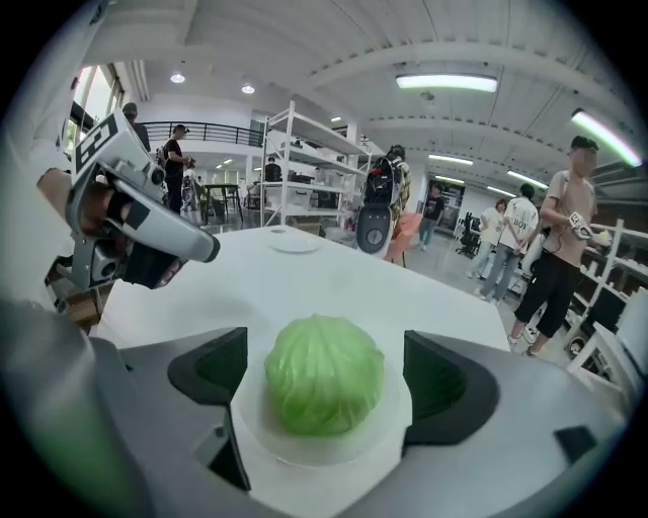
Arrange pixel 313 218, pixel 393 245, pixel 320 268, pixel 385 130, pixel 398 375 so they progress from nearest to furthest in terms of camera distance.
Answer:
1. pixel 398 375
2. pixel 320 268
3. pixel 393 245
4. pixel 313 218
5. pixel 385 130

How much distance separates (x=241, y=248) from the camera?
397 mm

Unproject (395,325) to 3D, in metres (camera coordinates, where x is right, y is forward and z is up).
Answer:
(0.109, 0.206, -0.102)

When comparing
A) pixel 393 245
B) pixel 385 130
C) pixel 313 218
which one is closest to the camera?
pixel 393 245

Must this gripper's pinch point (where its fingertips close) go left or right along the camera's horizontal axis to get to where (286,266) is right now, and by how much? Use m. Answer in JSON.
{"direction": "left", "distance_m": 0.075}

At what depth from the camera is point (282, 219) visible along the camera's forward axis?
1.844 metres

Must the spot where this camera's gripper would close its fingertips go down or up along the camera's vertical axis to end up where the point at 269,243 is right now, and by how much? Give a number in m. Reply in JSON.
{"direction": "up", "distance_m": 0.094}

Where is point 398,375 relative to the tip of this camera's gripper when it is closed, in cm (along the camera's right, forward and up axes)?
(8.9, 2.6, -7.7)

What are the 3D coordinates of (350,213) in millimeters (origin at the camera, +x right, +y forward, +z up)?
(571, 3053, 890)

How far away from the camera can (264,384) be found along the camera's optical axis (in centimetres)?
11.5

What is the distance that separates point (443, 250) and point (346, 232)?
2.901 meters

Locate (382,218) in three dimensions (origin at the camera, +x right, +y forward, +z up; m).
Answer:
(0.534, 1.309, 0.354)

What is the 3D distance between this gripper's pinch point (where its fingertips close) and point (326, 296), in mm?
149

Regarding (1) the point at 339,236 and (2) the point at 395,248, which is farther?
(1) the point at 339,236

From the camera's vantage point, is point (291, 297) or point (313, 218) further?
point (313, 218)

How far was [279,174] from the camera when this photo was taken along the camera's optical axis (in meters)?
1.940

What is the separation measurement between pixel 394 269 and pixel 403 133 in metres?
4.505

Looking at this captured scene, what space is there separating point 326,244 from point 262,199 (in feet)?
6.627

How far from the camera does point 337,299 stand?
0.250 meters

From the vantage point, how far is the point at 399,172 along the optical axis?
3.875 ft

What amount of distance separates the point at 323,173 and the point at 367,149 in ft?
3.824

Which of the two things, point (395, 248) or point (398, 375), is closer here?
point (398, 375)

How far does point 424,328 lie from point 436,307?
0.261 feet

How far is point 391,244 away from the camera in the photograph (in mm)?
1884

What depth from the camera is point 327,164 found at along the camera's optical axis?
7.522 ft

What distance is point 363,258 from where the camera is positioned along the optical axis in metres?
0.421

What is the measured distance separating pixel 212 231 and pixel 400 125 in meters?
4.364
